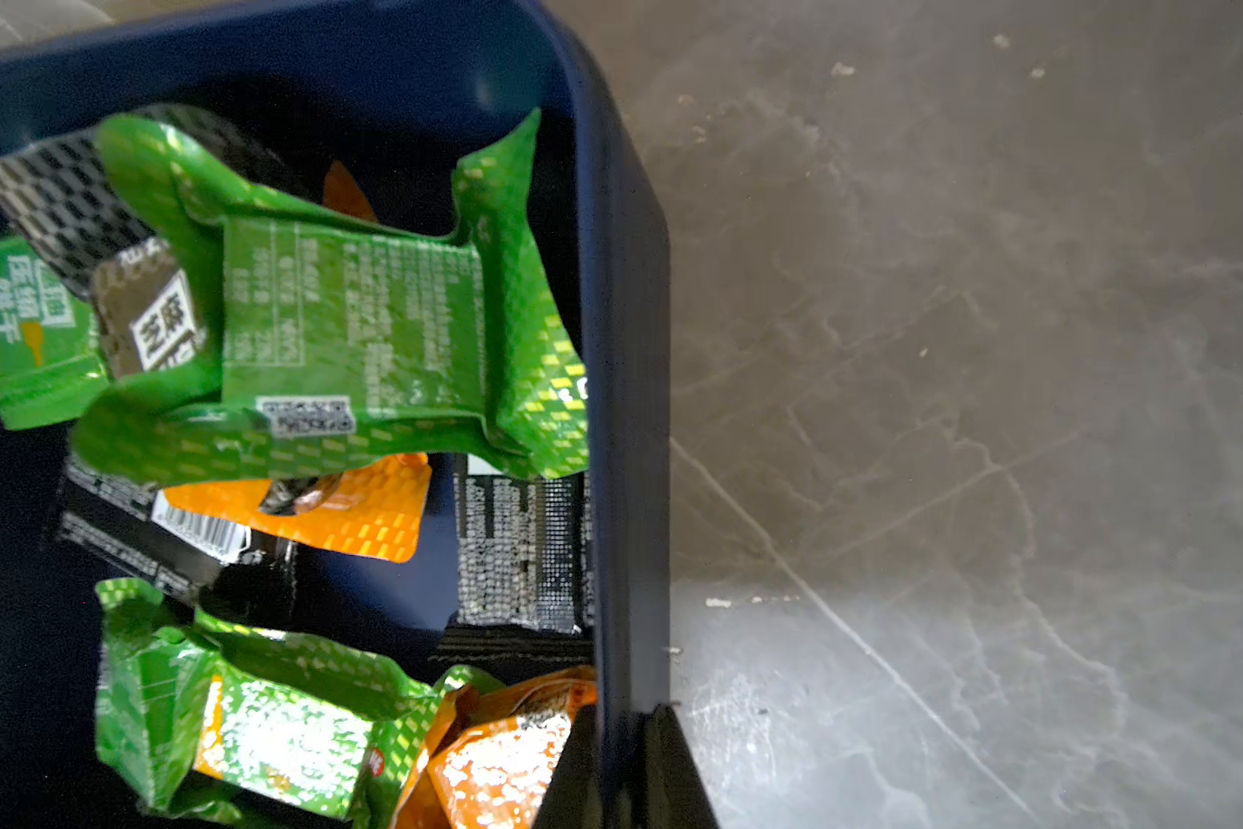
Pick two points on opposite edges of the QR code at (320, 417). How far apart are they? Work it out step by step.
True size ≈ 1.6 cm
Opposite edges: (266, 417), (354, 417)
Apparent size = 354 - 266 = 88 px
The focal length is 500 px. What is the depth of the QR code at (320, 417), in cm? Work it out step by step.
Distance from the camera = focal length × true size / apparent size = 500 × 1.6 / 88 = 9.1 cm
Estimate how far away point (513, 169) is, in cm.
9.6
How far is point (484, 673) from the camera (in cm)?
12.1
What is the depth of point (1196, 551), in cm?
10.1
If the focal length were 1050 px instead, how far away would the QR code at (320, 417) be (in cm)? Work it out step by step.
Distance from the camera = focal length × true size / apparent size = 1050 × 1.6 / 88 = 19.1 cm
